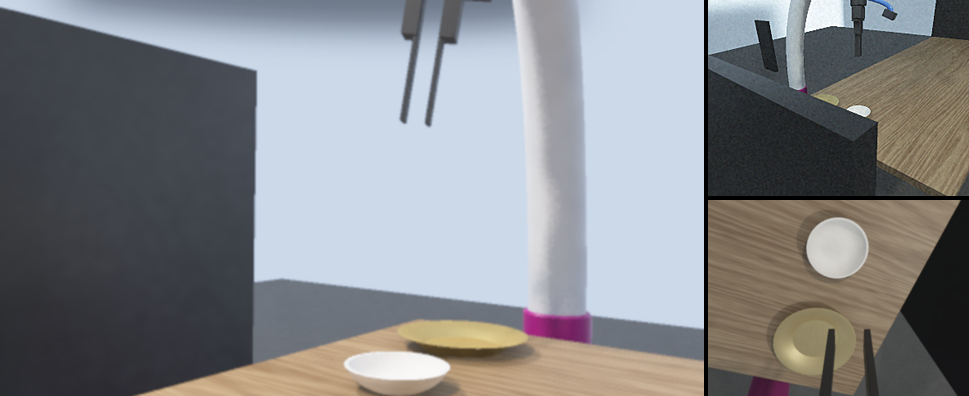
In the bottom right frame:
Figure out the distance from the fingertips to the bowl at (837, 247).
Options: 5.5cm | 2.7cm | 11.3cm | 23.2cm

23.2cm

